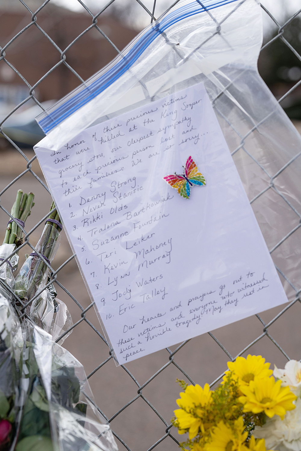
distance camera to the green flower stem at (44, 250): 28 inches
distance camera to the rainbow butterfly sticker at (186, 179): 26 inches
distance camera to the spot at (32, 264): 28 inches
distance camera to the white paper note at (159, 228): 26 inches
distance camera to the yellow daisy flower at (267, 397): 23 inches
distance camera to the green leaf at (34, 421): 23 inches
